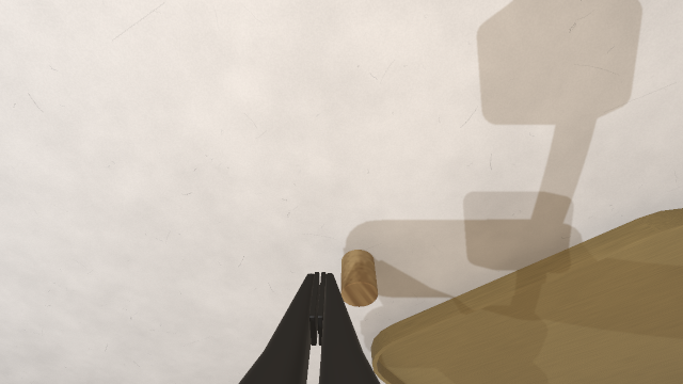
Which of the cylinder located at (359, 278) and the spot at (392, 293) is at the greater distance from the camera?
Looks like the spot at (392, 293).
At what distance from the camera does the tray located at (557, 319) appear, in cm?
The depth is 23.6 cm.
quick q: the spot at (307, 0) farther from cam than the spot at (419, 339)? (Y/N)
N
Is the spot at (559, 259) at a shallower depth than the spot at (108, 366)? (Y/N)
Y
Let me know the depth of the spot at (167, 144). Use cm.
That's 16.5 cm.
